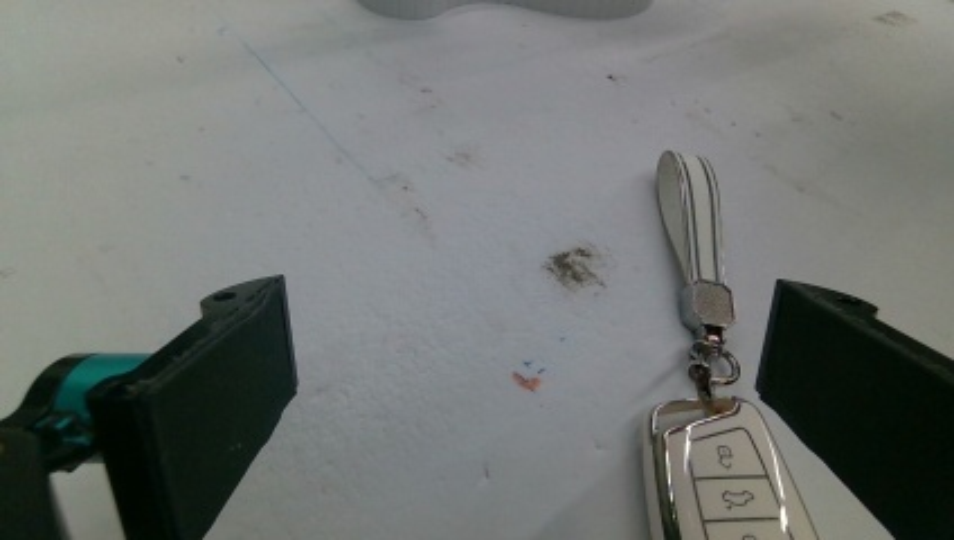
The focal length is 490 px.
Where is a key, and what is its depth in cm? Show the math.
Location: (721, 487)
Opposite edges: (644, 468), (786, 468)
Size in pixels = 786 - 644 = 142 px
True size ≈ 3.8 cm
Distance = focal length × true size / size in pixels = 490 × 3.8 / 142 = 13.1 cm
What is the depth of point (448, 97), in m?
0.252
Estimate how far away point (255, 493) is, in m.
0.126
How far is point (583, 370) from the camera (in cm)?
16.3
